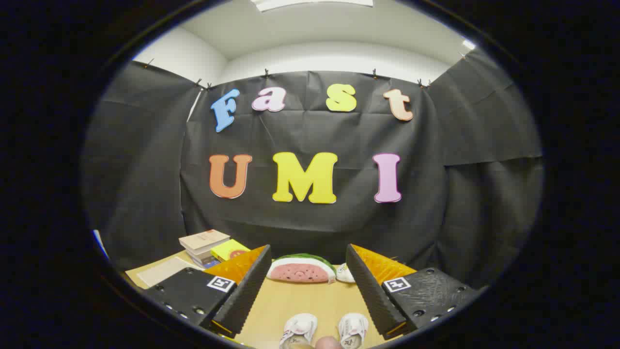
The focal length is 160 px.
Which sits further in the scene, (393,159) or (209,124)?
(209,124)

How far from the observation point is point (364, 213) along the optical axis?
79.6cm

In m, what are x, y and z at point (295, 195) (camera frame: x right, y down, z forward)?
(-0.106, 0.111, 0.840)

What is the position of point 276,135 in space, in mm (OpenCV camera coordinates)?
(-224, -282, 874)

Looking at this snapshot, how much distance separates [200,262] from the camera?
457 millimetres

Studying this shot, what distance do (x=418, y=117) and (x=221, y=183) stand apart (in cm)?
136.6

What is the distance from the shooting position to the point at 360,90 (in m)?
0.849

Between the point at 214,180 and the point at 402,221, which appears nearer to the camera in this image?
the point at 402,221

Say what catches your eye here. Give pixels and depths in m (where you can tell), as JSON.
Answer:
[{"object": "watermelon-slice toy", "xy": [302, 270], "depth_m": 0.509}, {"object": "wooden table", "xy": [310, 300]}]

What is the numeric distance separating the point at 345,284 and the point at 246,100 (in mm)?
1375

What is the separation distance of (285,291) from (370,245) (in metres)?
0.558

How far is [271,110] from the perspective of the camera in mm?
882

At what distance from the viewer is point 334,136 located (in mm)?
846

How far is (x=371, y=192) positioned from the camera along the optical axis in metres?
0.799

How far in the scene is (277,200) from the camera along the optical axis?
2.768ft

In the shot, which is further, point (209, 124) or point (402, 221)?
point (209, 124)

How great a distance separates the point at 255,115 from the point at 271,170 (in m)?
0.444

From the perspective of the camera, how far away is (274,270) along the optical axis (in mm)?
508
